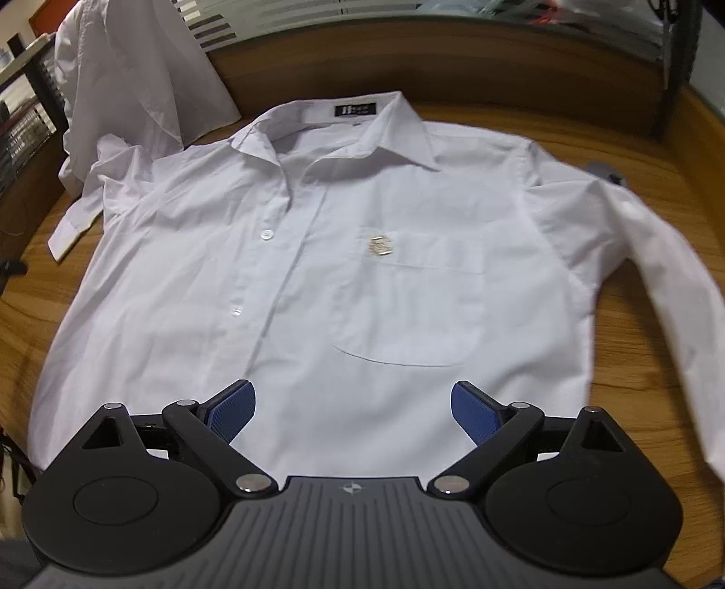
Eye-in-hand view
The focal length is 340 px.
the wooden table seen at (635,398) z-depth: 19.4 centimetres
pixel (418,138) camera range: 33.9 centimetres
the white long-sleeved shirt seen at (362,253) depth from viewpoint: 28.0 centimetres
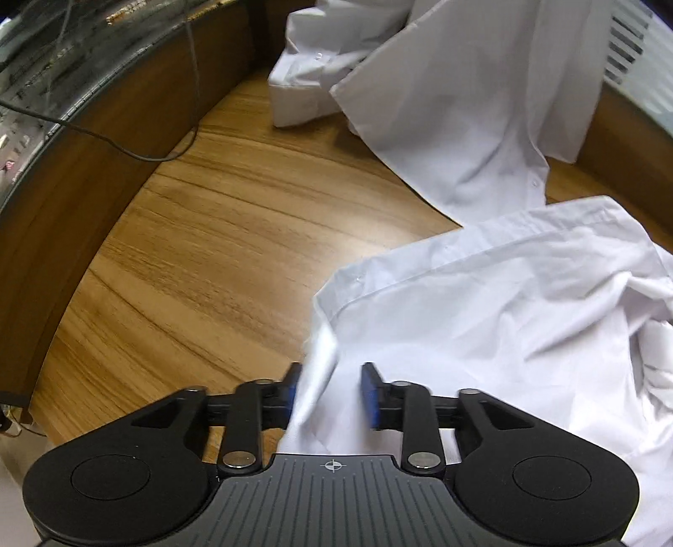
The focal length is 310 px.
the white shirt seen at (526,320) z-depth: 19.8 centimetres
pixel (218,54) camera range: 28.7 centimetres
pixel (552,74) depth from viewpoint: 20.1 centimetres
